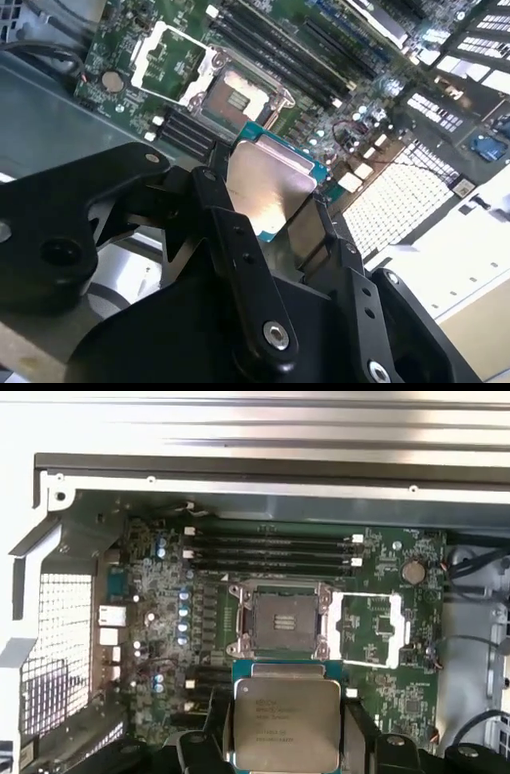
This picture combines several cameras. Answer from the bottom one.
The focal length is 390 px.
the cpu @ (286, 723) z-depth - 15 cm
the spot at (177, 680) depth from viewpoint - 35 cm
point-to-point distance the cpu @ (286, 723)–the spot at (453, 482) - 15 cm
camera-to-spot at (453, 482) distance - 20 cm
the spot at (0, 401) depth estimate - 39 cm
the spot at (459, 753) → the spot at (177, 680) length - 28 cm
